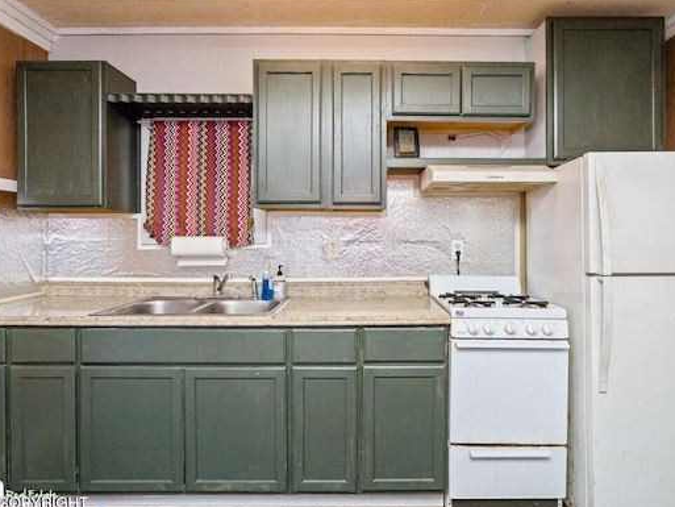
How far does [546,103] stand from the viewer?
2.47m

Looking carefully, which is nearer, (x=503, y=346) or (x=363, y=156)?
(x=503, y=346)

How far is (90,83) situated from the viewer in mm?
2599

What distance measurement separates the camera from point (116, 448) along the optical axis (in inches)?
89.2

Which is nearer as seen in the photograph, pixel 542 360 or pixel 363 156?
pixel 542 360

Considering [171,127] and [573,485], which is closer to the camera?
[573,485]

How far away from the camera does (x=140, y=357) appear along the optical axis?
7.36 ft

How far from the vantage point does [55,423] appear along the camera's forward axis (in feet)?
7.44

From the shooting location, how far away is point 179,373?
7.33 ft

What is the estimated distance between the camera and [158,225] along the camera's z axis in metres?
2.94

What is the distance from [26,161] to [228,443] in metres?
1.77

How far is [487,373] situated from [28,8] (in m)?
3.00

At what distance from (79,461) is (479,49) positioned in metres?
2.96

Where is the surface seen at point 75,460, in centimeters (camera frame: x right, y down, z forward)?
(-116, 92, 227)

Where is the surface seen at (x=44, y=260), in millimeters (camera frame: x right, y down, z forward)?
(-1699, 37, 2960)

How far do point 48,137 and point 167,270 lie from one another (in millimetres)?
920

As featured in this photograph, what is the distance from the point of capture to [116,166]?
2.75 meters

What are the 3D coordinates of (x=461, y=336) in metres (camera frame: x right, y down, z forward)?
(0.55, 0.37, 2.15)

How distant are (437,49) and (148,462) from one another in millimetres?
2636

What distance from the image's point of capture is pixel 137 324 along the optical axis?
2.24 metres

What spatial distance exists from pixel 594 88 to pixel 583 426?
5.38ft
